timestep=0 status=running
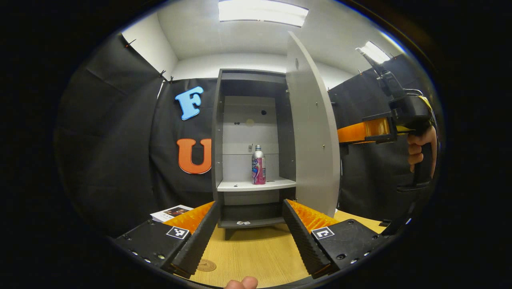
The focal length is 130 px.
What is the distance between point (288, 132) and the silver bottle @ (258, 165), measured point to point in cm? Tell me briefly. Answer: 24.2 cm
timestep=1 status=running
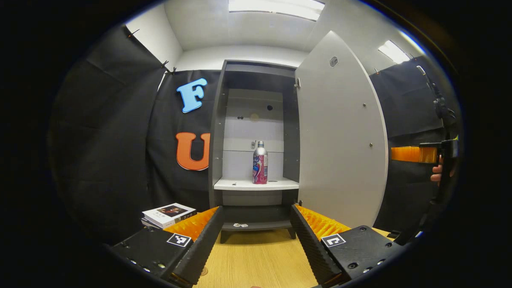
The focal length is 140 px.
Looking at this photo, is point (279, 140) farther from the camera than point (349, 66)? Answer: Yes.
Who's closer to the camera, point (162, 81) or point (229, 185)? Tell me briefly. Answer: Pretty sure it's point (229, 185).
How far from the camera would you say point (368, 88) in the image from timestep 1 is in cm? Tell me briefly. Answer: About 19.9 cm from the camera.
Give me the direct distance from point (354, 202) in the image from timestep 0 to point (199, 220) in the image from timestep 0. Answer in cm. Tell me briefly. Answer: I'd say 133.7 cm.
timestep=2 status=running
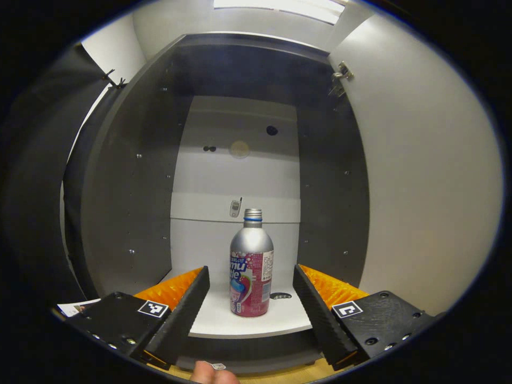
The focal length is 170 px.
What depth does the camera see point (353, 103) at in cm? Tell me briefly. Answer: Approximately 22.6 cm.
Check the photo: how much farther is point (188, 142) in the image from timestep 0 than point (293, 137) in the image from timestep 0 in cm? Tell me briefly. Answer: Around 31.0 cm, I think.
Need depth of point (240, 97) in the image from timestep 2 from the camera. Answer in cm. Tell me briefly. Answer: 47.1 cm, roughly.
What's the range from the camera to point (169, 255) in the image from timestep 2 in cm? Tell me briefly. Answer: Point (169, 255) in the image from timestep 2 sits about 36.3 cm away.
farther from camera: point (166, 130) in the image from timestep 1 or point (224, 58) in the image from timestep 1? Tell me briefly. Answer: Point (224, 58) in the image from timestep 1 lies farther out.
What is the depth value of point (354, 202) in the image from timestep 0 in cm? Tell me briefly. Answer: Depth: 80.9 cm.
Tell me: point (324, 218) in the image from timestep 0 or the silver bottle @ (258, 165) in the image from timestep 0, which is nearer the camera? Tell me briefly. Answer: Point (324, 218) in the image from timestep 0 sits closer.
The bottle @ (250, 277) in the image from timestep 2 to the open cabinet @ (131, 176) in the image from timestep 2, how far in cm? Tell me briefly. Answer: Looks like 23.0 cm.
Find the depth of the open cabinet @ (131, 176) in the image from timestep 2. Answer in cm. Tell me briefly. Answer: It's roughly 19.6 cm from the lens.
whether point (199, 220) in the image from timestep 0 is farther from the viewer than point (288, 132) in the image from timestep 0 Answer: No.
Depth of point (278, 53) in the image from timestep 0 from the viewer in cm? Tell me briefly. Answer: Estimated at 153.8 cm.
